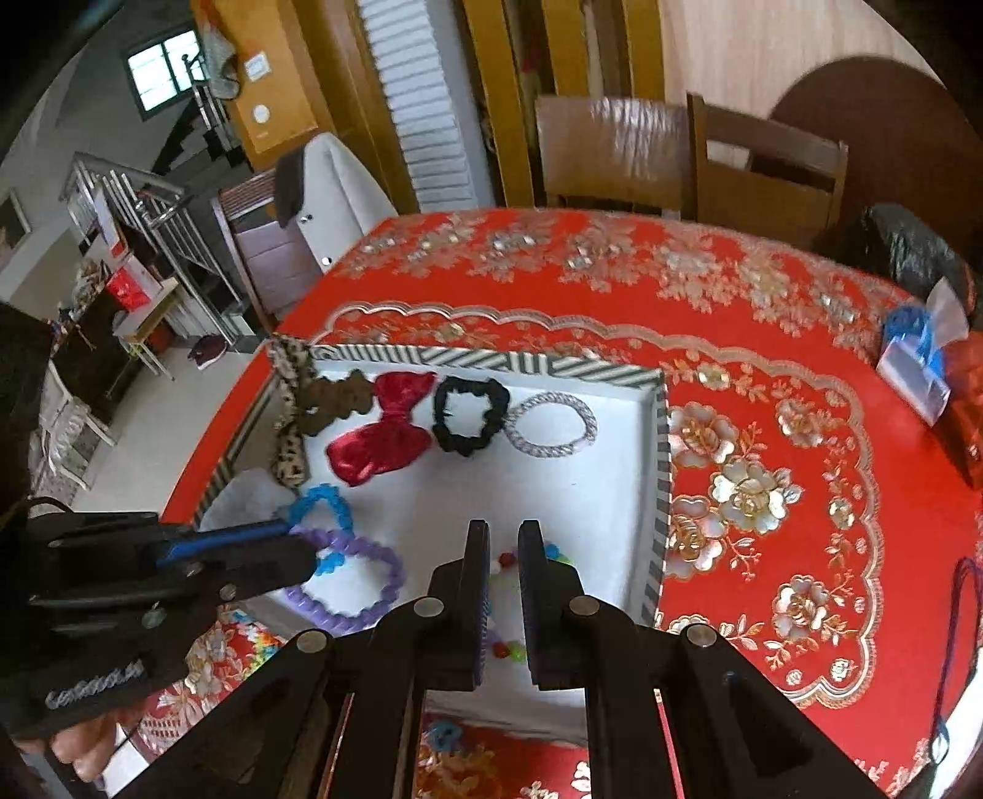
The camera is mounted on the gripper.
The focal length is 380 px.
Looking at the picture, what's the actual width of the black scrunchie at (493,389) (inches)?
2.1 inches
